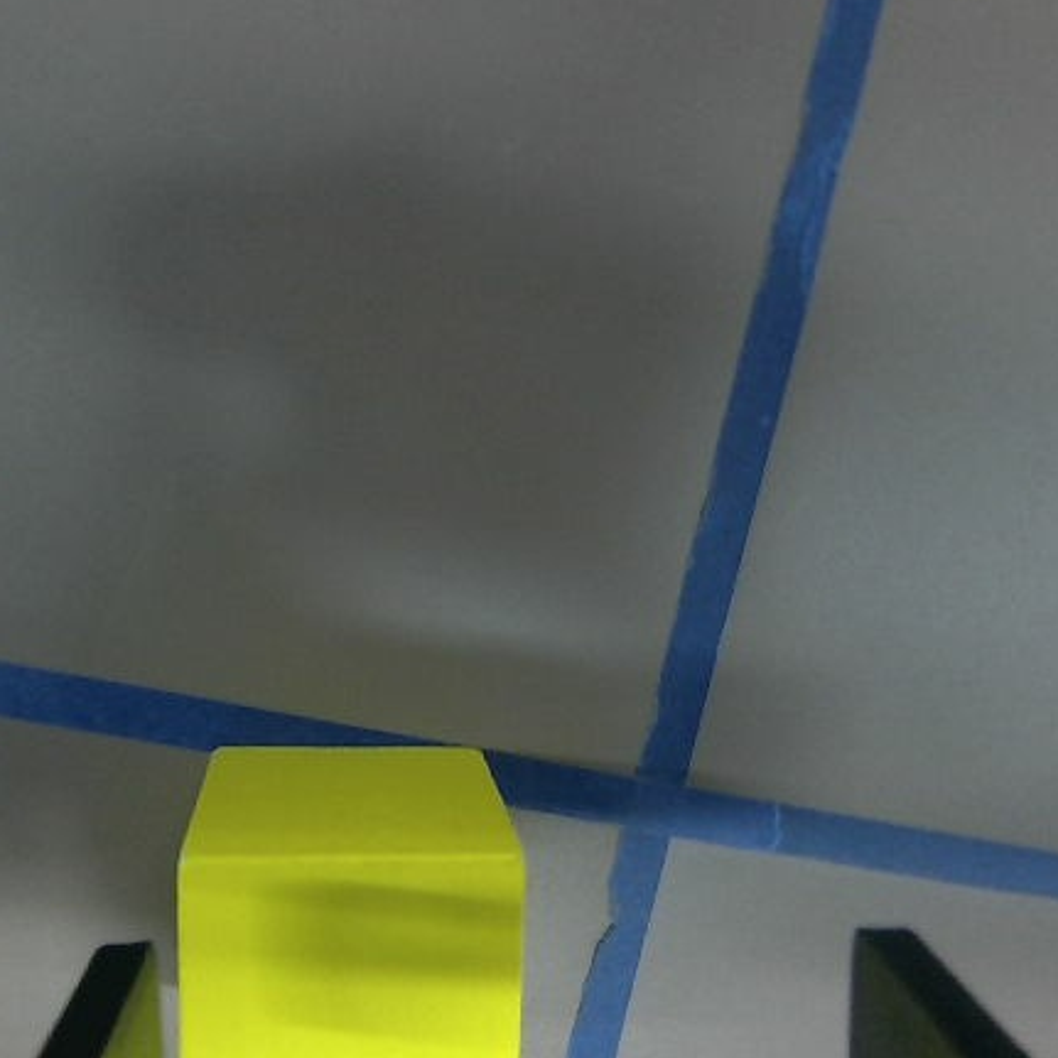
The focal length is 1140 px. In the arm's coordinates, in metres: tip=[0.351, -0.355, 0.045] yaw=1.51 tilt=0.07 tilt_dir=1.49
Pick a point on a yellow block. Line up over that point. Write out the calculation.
Yellow block: pixel (349, 943)
Spot straight below the gripper: (496, 960)
Gap right in the image: about -0.020 m
Gap up in the image: about 0.003 m
Image right, in the arm's axes = (cos(yaw), sin(yaw)) = (cos(1.51), sin(1.51)) = (0.061, 0.998)
Image up, in the arm's axes = (-sin(yaw), cos(yaw)) = (-0.998, 0.061)
Move = gap right * image right + gap up * image up = -0.020 * (0.061, 0.998) + 0.003 * (-0.998, 0.061) = (-0.004, -0.020) m
New position = tip + move = (0.351, -0.355) + (-0.004, -0.020) = (0.347, -0.375) m
Length of the move = sqrt((-0.004)^2 + (-0.020)^2) = 0.02040 m
Lined up before moving (within 0.02 m)? 0.02040 >= 0.02, so no
